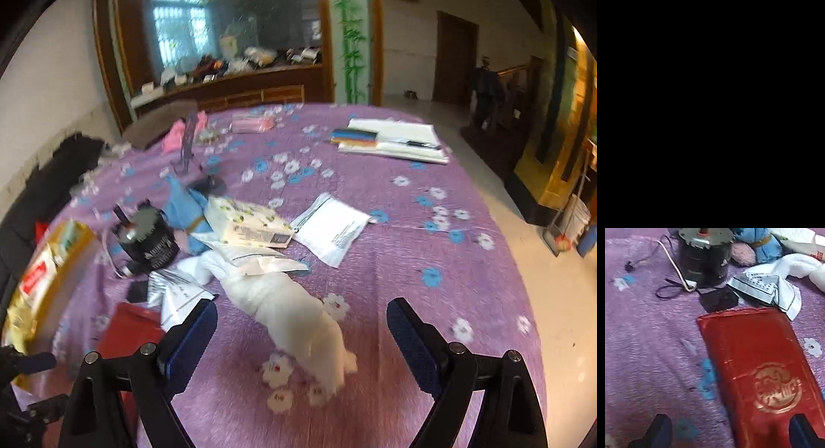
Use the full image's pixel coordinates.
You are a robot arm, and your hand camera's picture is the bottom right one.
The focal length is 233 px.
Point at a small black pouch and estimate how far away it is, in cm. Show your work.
Location: (718, 298)
Edge pixels: (702, 305), (736, 294)
Size in pixels = sqrt((736 - 702)^2 + (305 - 294)^2) = 36 px
Physical size: about 3.5 cm
Distance = focal length * physical size / size in pixels = 233 * 3.5 / 36 = 22.7 cm
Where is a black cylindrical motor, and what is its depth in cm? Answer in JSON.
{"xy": [704, 257], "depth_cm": 20.6}
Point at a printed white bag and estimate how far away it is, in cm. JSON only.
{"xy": [772, 289], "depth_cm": 21.2}
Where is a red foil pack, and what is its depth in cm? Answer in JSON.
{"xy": [764, 390], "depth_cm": 16.0}
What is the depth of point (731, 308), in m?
0.225
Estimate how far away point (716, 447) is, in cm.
15.0
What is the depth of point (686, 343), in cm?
19.3
